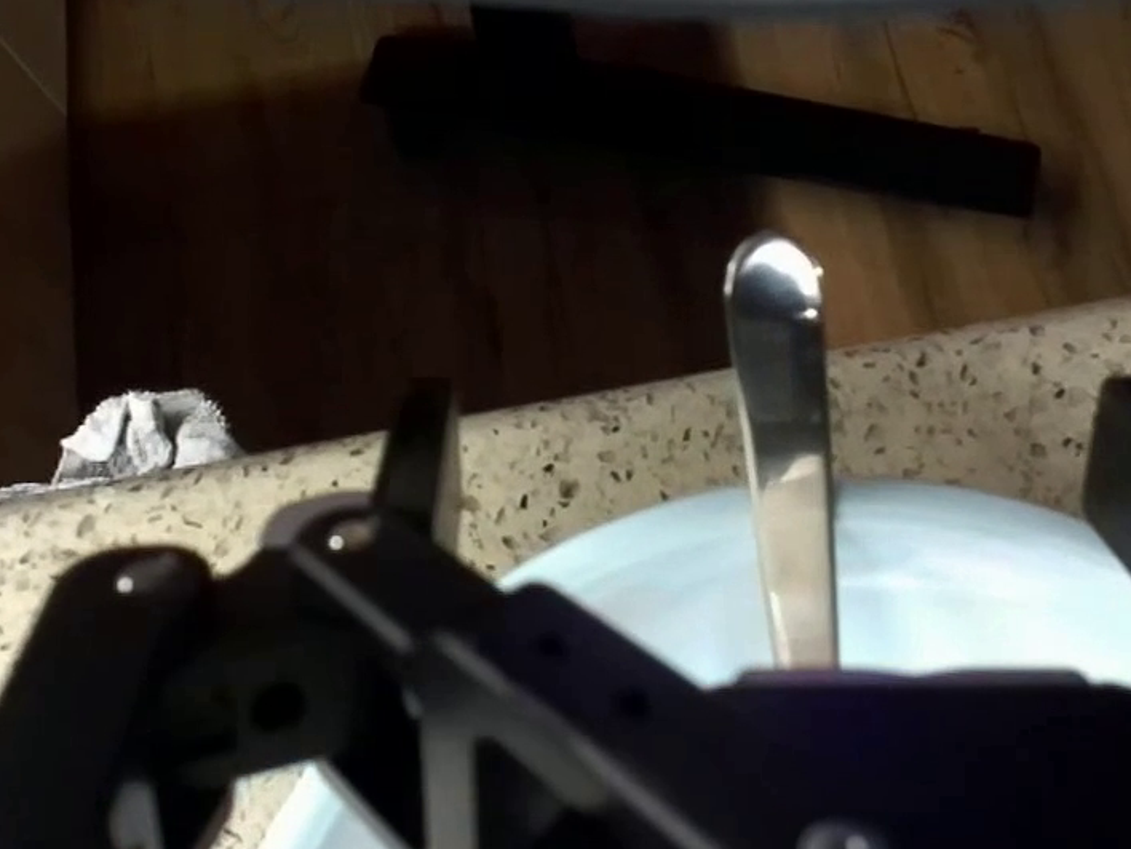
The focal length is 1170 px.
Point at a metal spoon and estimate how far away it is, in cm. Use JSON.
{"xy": [789, 442], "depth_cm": 16.6}
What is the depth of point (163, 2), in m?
1.292
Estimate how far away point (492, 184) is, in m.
1.210
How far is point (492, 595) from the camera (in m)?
0.099
